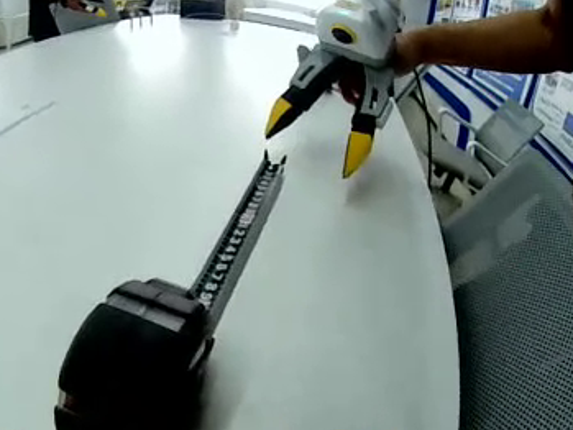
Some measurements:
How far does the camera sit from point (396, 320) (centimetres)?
26.1 centimetres
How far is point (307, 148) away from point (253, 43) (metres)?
0.863 metres
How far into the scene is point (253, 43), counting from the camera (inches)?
44.9 inches
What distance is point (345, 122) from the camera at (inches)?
23.7 inches
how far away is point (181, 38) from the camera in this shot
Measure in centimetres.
103.7 centimetres
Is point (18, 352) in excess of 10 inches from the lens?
nope
